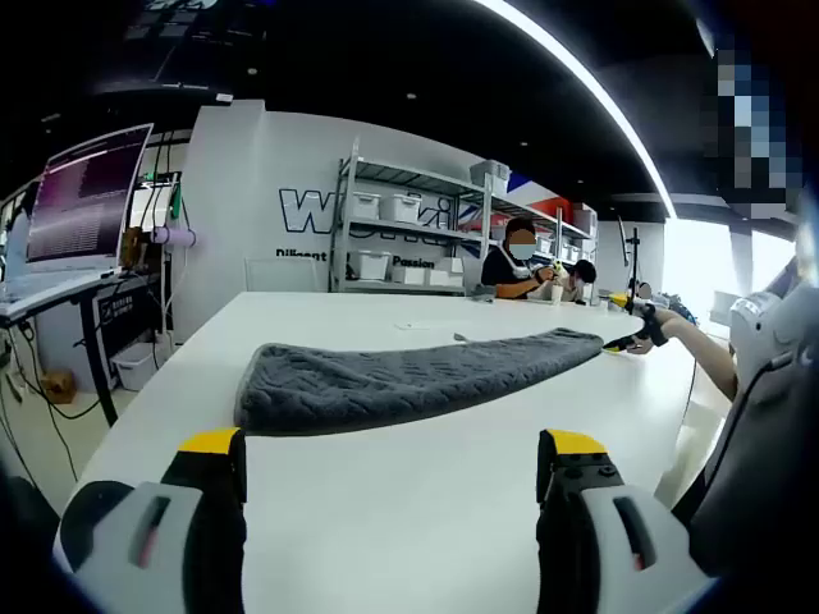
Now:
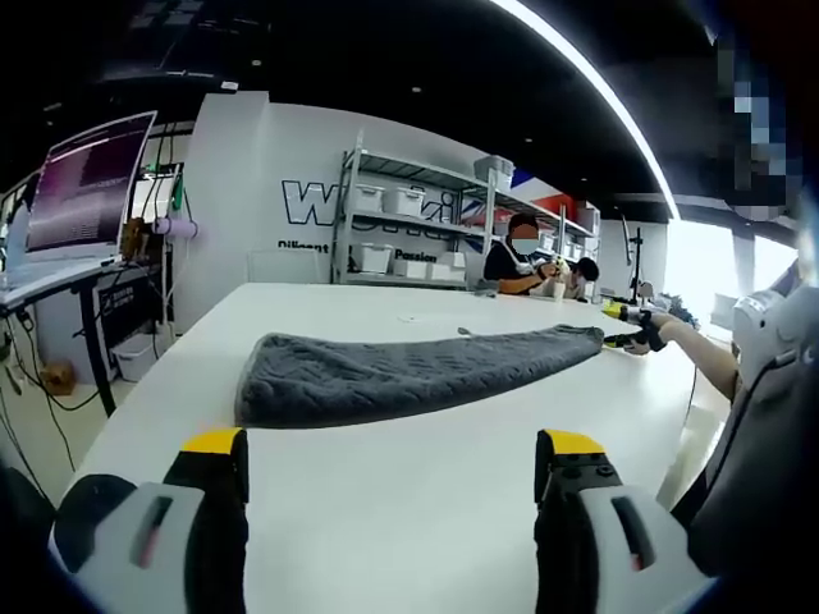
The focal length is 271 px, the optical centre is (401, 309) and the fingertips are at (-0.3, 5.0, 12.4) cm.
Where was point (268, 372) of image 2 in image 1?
[266, 381]
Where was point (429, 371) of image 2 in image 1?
[423, 379]
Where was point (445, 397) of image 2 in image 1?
[440, 404]
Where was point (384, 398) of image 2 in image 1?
[379, 406]
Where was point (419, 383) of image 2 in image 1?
[413, 390]
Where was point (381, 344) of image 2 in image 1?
[378, 353]
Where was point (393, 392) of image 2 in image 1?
[388, 400]
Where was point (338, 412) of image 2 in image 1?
[334, 420]
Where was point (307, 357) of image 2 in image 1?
[304, 367]
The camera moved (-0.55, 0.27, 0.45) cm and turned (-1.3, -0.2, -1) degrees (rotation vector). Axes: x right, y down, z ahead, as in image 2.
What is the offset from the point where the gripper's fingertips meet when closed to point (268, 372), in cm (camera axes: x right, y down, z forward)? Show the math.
Match in image 1: (266, 381)
Lens distortion: too large to triangulate
Depth by eye ≈ 23.7 cm
Right of the camera ≈ -13.0 cm
Down from the camera ≈ 6.1 cm
From the fingertips = (right, down, depth) - fingertips = (-13.0, 6.1, 23.7) - (-0.3, 5.0, 12.4) = (-12.7, 1.1, 11.3) cm
If I closed now, would that point be between the fingertips? no
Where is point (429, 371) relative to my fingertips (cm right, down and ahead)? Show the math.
Match in image 1: (423, 379)
Lens distortion: small
Without the rotation = (423, 379) rotated by (1.3, 0.2, 1) degrees = (423, 373)
Shift in x = 423 - 429 = -6 px, too small to triangulate
Depth by eye ≈ 31.0 cm
Right of the camera ≈ 3.3 cm
Down from the camera ≈ 7.3 cm
From the fingertips = (right, down, depth) - fingertips = (3.3, 7.3, 31.0) - (-0.3, 5.0, 12.4) = (3.6, 2.3, 18.6) cm
If I closed now, would that point be between the fingertips? no
